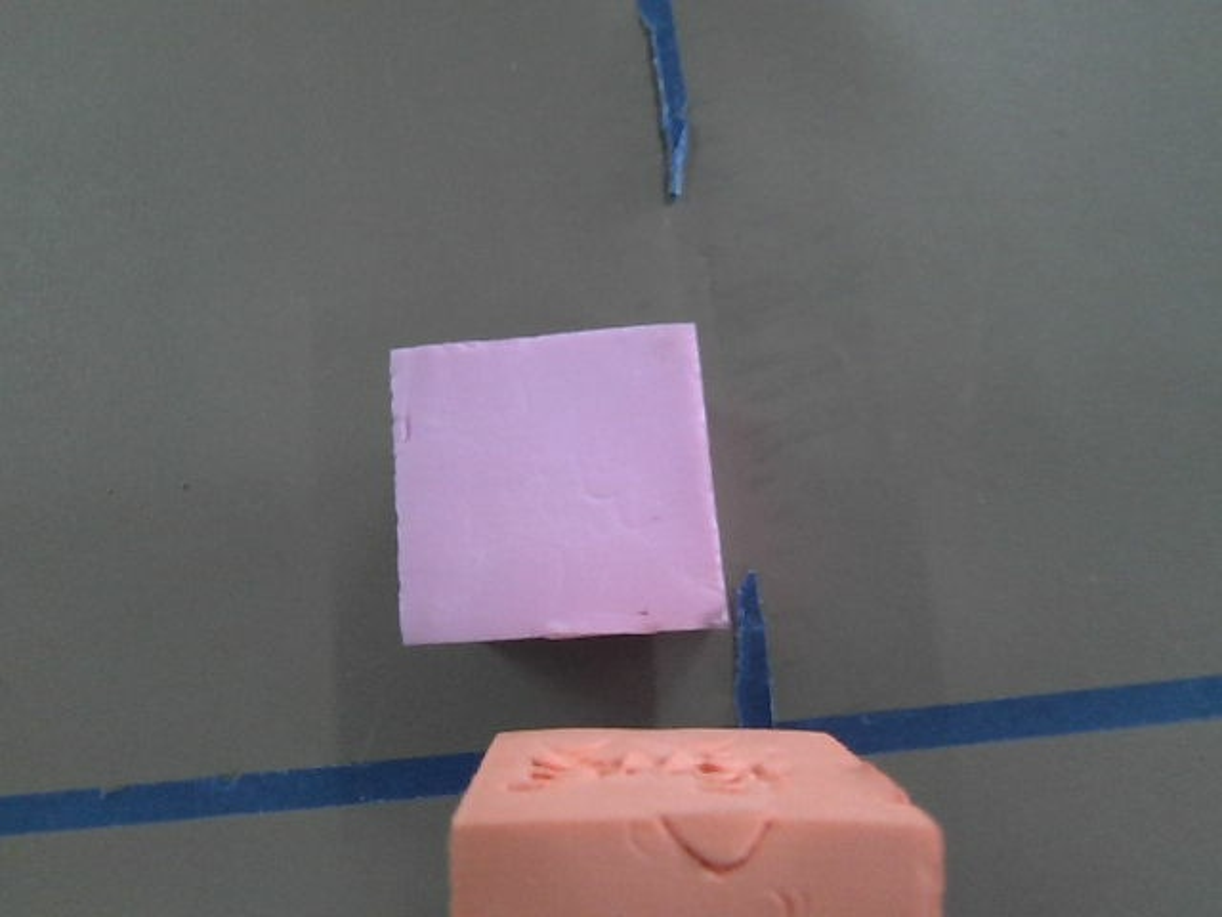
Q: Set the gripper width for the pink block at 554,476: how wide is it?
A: 6.0 centimeters
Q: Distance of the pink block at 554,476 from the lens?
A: 16.7 centimeters
